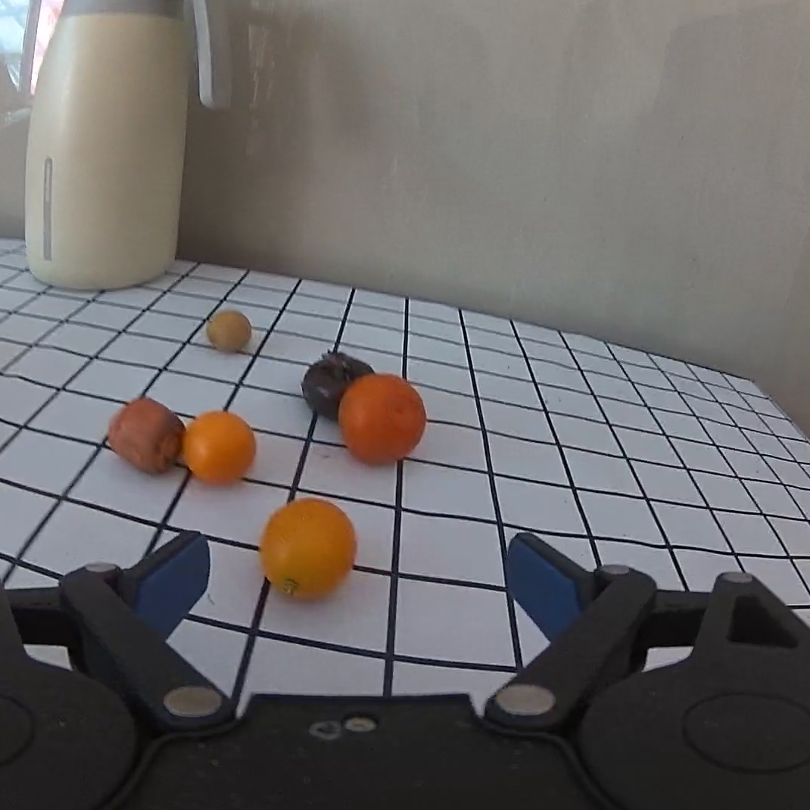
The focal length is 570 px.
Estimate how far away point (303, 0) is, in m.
0.407
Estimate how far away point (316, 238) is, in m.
0.514
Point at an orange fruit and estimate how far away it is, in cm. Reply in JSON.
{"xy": [309, 543], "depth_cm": 18.9}
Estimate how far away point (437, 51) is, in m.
0.422
